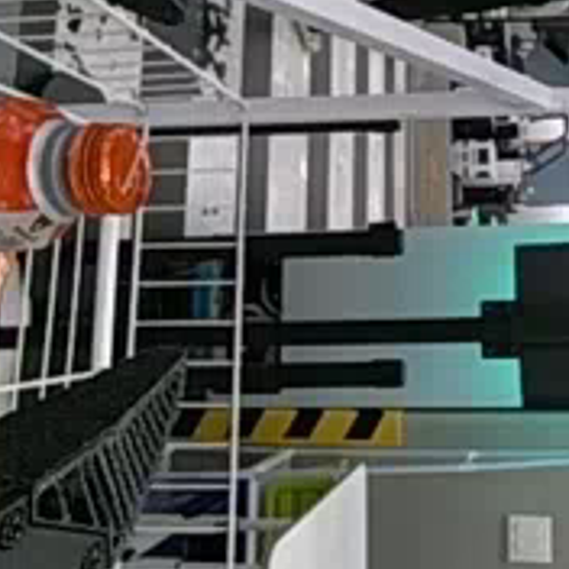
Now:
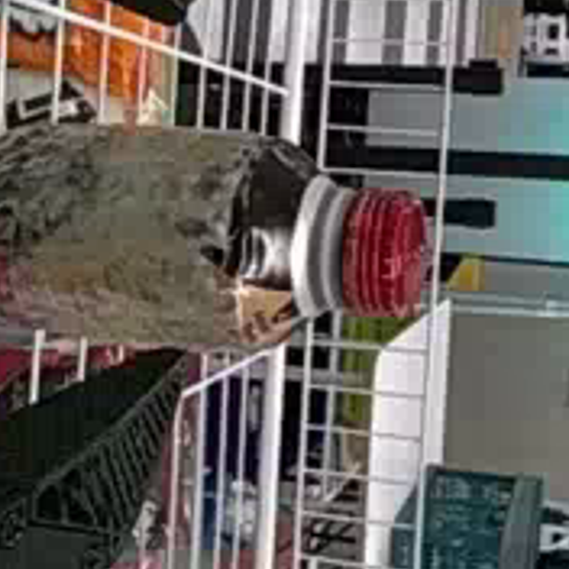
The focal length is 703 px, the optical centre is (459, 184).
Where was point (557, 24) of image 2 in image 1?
[487, 148]
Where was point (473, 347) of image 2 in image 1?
[398, 509]
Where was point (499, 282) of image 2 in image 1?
[421, 437]
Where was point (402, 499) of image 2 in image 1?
out of view
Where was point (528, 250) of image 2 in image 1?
[451, 397]
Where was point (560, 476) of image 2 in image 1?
out of view
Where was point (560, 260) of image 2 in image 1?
[483, 404]
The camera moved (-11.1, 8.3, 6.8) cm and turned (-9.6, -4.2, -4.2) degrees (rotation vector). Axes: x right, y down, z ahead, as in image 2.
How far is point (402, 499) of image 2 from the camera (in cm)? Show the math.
In image 1: out of view, so can't triangulate
Depth by eye: about 128.9 cm
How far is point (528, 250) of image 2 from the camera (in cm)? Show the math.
In image 1: (451, 397)
Lens distortion: small
Without the rotation = (451, 397) rotated by (9.6, 4.2, 4.2) degrees = (491, 274)
Disparity in x = 491 - 528 = -37 px
Pixels from centre = 491 - 459 = 32 px
Depth = (focal length * move right - pixels from centre * move ahead) / disparity = (703 * (-11.1) - 32 * 6.8) / (-37) = (-7803.3 - 217.6) / (-37) = -8020.9 / (-37) = 216.8 cm
